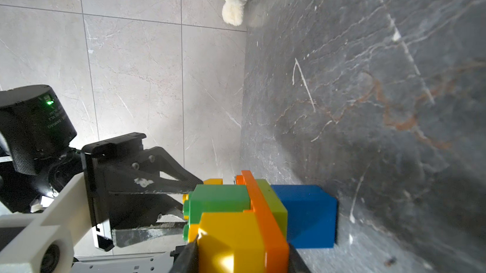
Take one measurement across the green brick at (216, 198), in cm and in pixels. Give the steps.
Actual size ~ 3.8 cm
Edges: (188, 206), (246, 190)
Size in pixels = sqrt((246 - 188)**2 + (206 - 190)**2) = 60 px
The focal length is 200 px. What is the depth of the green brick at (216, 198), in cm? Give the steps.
Depth = focal length * actual size / size in pixels = 200 * 3.8 / 60 = 12.7 cm
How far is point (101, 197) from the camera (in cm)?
17.7
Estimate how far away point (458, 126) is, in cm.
7.1
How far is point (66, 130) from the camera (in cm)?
20.7
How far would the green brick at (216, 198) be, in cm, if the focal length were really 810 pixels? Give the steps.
Depth = focal length * actual size / size in pixels = 810 * 3.8 / 60 = 51.3 cm
